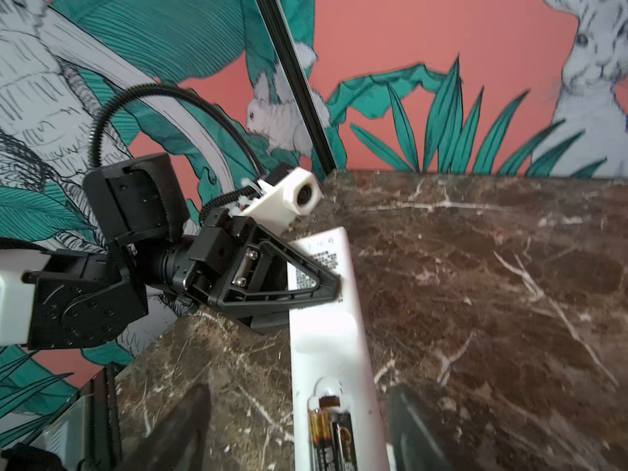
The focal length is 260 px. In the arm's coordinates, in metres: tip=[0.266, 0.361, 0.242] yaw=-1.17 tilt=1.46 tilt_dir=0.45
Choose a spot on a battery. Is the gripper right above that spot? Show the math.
Battery: pixel (322, 442)
Going straight down, the gripper lands at: (350, 464)
Gap right in the image: about -0.012 m
Gap up in the image: about 0.010 m
Image right, in the arm's axes = (cos(yaw), sin(yaw)) = (cos(-1.17), sin(-1.17)) = (0.390, -0.921)
Image up, in the arm's axes = (-sin(yaw), cos(yaw)) = (0.921, 0.390)
Move = gap right * image right + gap up * image up = -0.012 * (0.390, -0.921) + 0.010 * (0.921, 0.390) = (0.005, 0.015) m
New position = tip + move = (0.266, 0.361) + (0.005, 0.015) = (0.271, 0.376) m
Distance to move = sqrt(0.005^2 + 0.015^2) = 0.016 m
Lined up (within 0.02 m)? 0.016 < 0.02, so yes
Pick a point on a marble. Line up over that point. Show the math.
Marble: pixel (516, 278)
Going straight down, the gripper lands at: (350, 464)
Gap right in the image: about 0.200 m
Gap up in the image: about 0.194 m
Image right, in the arm's axes = (cos(yaw), sin(yaw)) = (cos(-1.17), sin(-1.17)) = (0.390, -0.921)
Image up, in the arm's axes = (-sin(yaw), cos(yaw)) = (0.921, 0.390)
Move = gap right * image right + gap up * image up = 0.200 * (0.390, -0.921) + 0.194 * (0.921, 0.390) = (0.257, -0.109) m
New position = tip + move = (0.266, 0.361) + (0.257, -0.109) = (0.523, 0.252) m
Distance to move = sqrt(0.257^2 + (-0.109)^2) = 0.279 m
Lined up to begin with (within 0.02 m)? 0.279 >= 0.02, so no
